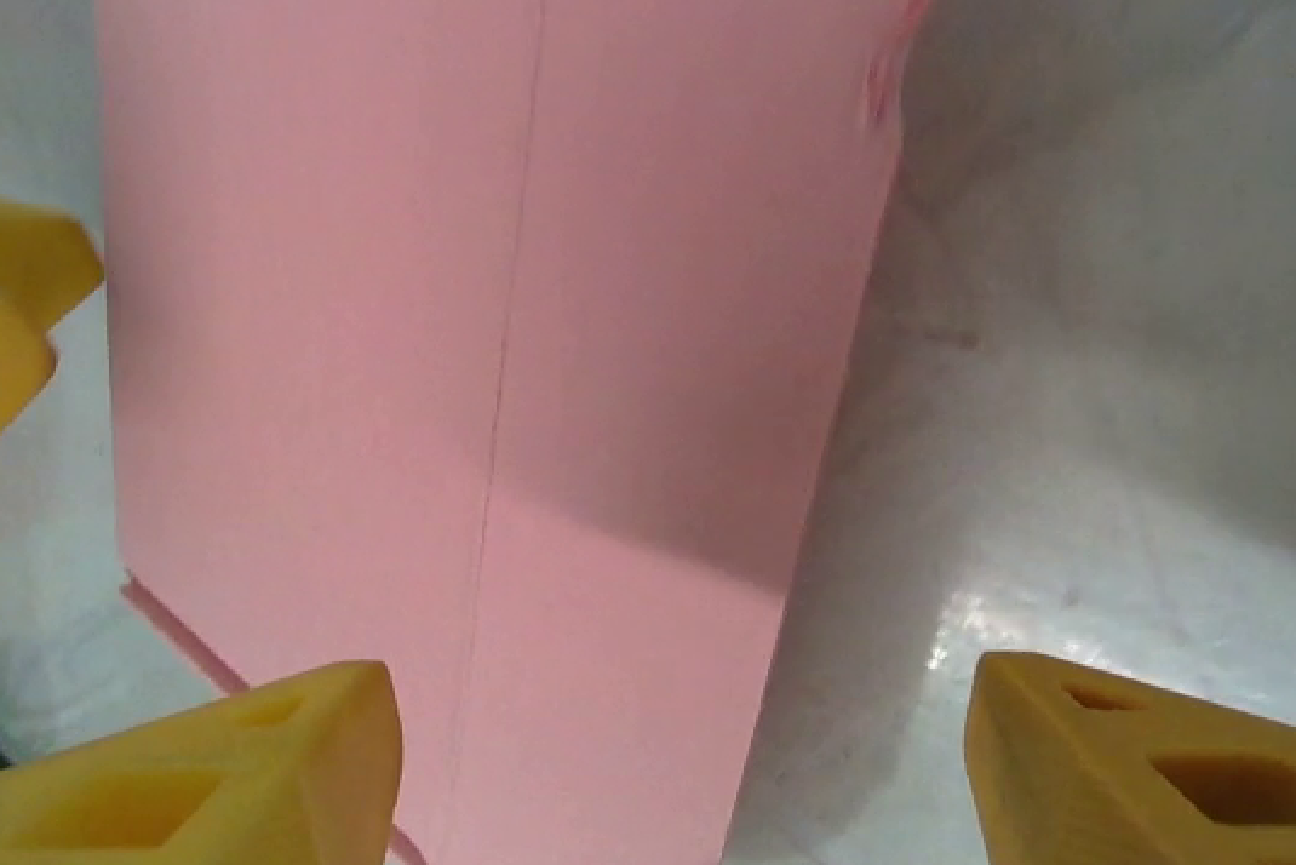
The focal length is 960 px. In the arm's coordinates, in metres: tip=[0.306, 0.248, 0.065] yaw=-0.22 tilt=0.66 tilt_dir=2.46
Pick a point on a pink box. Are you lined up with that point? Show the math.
Pink box: pixel (500, 69)
Where the gripper would land if lowered vertically: (888, 542)
Gap right in the picture ≈ -0.030 m
Gap up in the picture ≈ 0.064 m
Picture right, in the arm's axes = (cos(yaw), sin(yaw)) = (cos(-0.22), sin(-0.22)) = (0.976, -0.218)
Picture up, in the arm's axes = (-sin(yaw), cos(yaw)) = (0.218, 0.976)
Move = gap right × picture right + gap up × picture up = -0.030 × (0.976, -0.218) + 0.064 × (0.218, 0.976) = (-0.015, 0.069) m
Target = tip + move = (0.306, 0.248) + (-0.015, 0.069) = (0.291, 0.317) m
Length of the move = √((-0.015)² + 0.069²) = 0.071 m
Lined up (within 0.02 m)? 0.071 ≥ 0.02, so no
